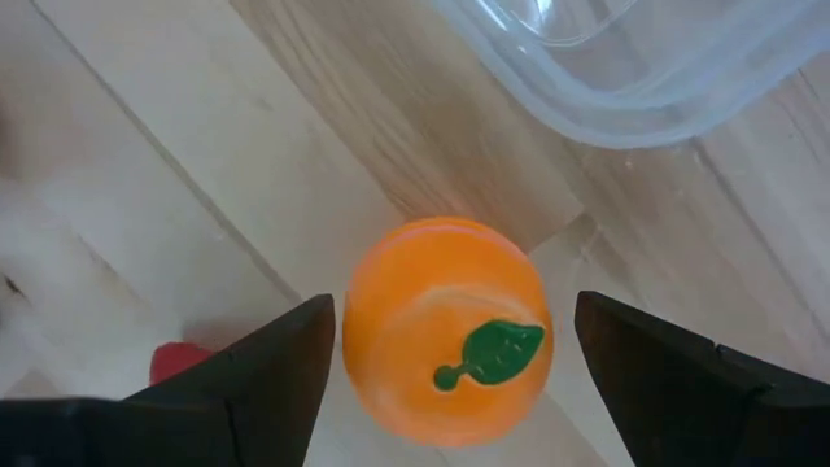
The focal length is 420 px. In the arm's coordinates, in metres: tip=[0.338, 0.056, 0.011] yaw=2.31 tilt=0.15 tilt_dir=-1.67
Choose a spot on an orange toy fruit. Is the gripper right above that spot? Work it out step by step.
Orange toy fruit: pixel (445, 328)
Where the gripper would land: (457, 308)
Gap right in the image ≈ -0.002 m
Gap up in the image ≈ 0.005 m (measured parallel to the ground, though from here the point appears below the landing spot)
Image right, in the arm's axes = (cos(yaw), sin(yaw)) = (cos(2.31), sin(2.31)) = (-0.674, 0.739)
Image up, in the arm's axes = (-sin(yaw), cos(yaw)) = (-0.739, -0.674)
Move = gap right × image right + gap up × image up = -0.002 × (-0.674, 0.739) + 0.005 × (-0.739, -0.674) = (-0.002, -0.005) m
Target = tip + move = (0.338, 0.056) + (-0.002, -0.005) = (0.336, 0.051) m
Length of the move = √((-0.002)² + (-0.005)²) = 0.005 m
Lined up (within 0.02 m)? 0.005 < 0.02, so yes
